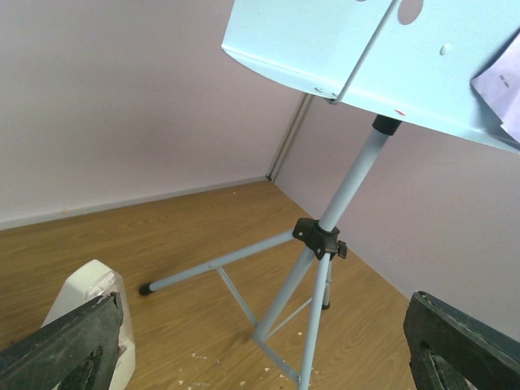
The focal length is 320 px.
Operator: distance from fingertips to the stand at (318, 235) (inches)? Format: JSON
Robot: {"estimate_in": 11.6}
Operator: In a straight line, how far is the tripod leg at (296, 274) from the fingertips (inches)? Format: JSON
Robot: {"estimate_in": 13.3}
